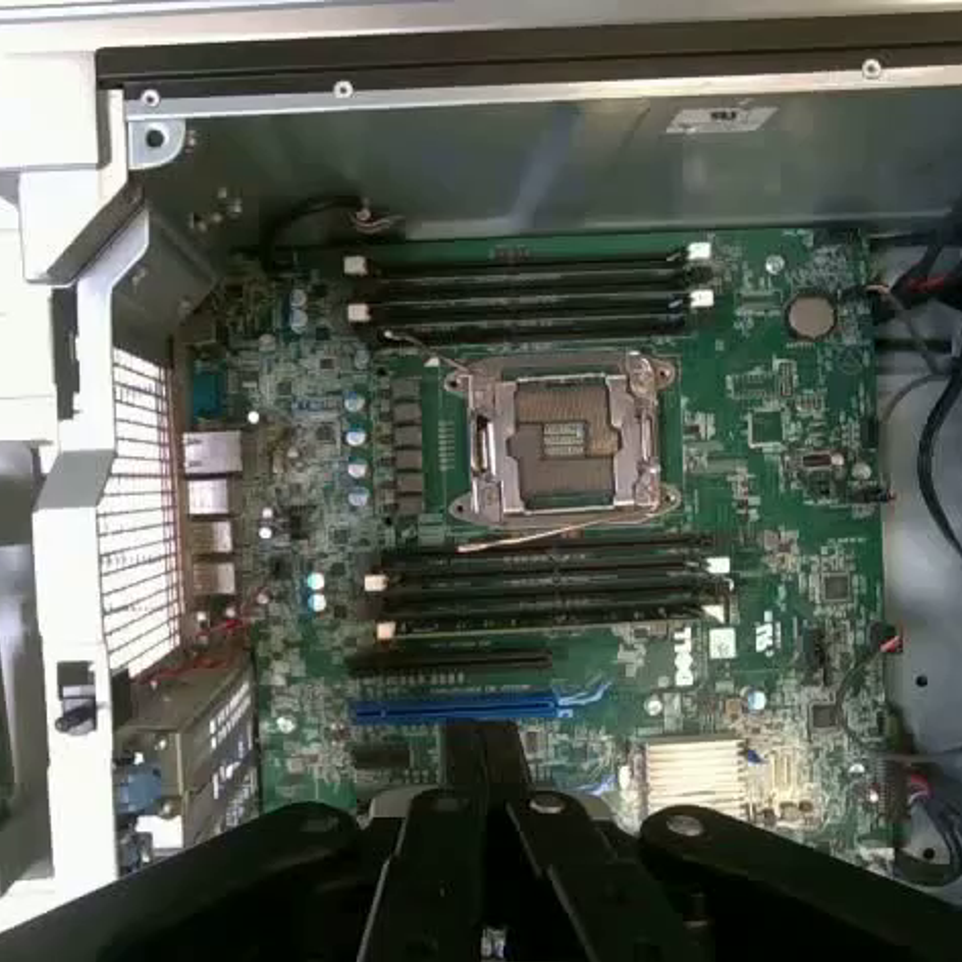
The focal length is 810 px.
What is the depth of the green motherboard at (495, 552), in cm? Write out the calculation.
Actual size ~ 28.8 cm
Edge pixels: (235, 557), (879, 545)
Apparent size = sqrt((879 - 235)**2 + (557 - 545)**2) = 644 px
Depth = focal length * actual size / apparent size = 810 * 28.8 / 644 = 36.2 cm
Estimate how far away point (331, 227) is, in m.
0.329
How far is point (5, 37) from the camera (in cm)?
37.2
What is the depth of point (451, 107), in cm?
21.3
